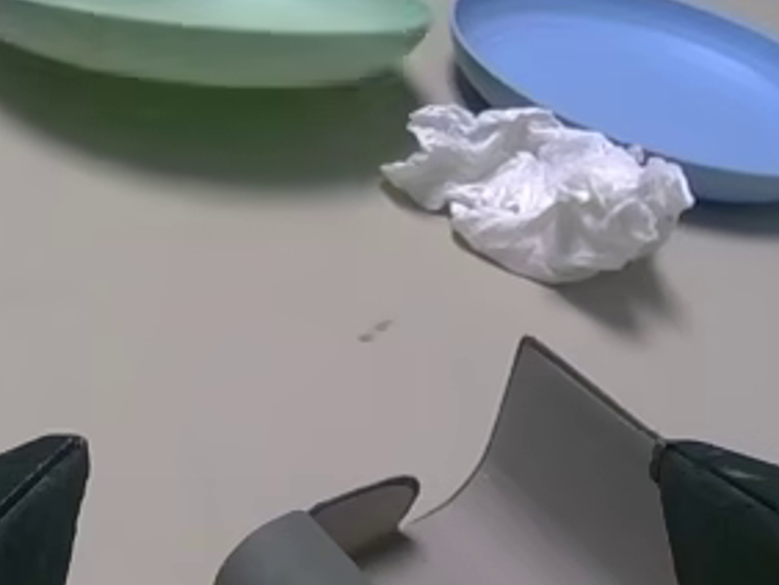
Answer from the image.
- What would a ruler say the tissue is, lengthwise? Reply in plain English.
- Best guess, 8.8 centimeters.
- I want to know how far the tissue is from the camera. Reply in plain English.
- The camera is 36.4 centimeters from the tissue.
